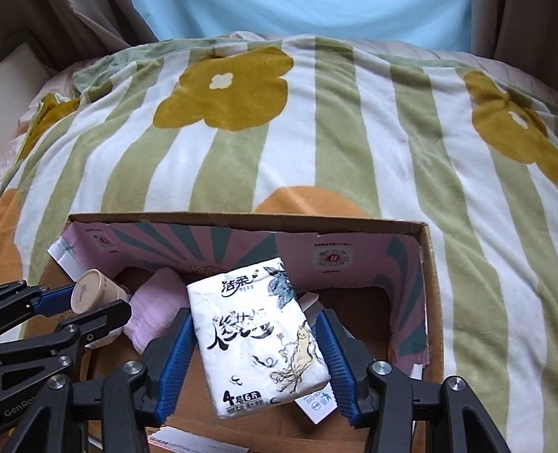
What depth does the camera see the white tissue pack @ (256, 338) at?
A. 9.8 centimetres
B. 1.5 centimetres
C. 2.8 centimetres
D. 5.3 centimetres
A
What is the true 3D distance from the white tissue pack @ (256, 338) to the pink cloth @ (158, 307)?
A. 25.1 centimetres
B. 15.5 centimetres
B
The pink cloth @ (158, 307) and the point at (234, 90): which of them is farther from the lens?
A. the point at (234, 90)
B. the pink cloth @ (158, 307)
A
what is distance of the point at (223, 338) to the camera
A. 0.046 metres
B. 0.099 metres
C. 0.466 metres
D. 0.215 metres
B
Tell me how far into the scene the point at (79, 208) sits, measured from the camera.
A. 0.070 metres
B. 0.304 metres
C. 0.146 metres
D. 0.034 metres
B
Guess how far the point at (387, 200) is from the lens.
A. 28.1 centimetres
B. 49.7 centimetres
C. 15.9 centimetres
A
